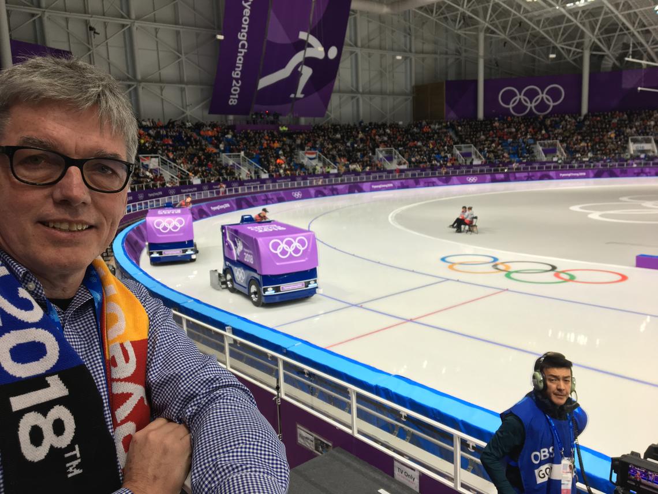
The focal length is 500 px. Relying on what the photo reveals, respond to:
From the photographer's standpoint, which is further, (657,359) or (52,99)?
(657,359)

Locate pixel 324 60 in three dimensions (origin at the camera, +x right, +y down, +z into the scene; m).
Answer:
(-0.34, -14.69, 39.84)

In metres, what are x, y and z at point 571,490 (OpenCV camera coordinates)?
(1.52, 1.53, 3.17)

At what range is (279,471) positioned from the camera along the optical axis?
50.1 inches

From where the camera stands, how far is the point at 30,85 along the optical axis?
1289mm

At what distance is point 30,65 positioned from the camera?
1.32 metres

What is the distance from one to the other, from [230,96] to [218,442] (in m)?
40.1

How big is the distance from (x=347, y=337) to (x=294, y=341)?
2921mm

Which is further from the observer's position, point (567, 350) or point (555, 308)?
point (555, 308)

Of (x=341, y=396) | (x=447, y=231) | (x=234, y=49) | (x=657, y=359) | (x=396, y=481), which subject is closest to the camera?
(x=396, y=481)

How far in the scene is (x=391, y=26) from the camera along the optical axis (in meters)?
52.5

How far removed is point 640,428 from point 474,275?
742 centimetres

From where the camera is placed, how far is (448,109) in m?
56.0

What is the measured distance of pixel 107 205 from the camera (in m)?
1.46

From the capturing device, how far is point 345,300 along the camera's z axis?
1136 centimetres

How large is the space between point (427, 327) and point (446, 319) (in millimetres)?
595

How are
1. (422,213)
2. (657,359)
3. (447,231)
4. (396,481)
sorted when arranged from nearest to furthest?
(396,481) < (657,359) < (447,231) < (422,213)

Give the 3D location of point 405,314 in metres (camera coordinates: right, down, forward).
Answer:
(1.53, 1.34, 10.11)

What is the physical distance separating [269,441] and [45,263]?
74cm

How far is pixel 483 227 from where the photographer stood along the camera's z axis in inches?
809

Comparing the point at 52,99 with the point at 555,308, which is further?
the point at 555,308

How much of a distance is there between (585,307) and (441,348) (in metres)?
3.83

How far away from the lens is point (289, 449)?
5.12 meters
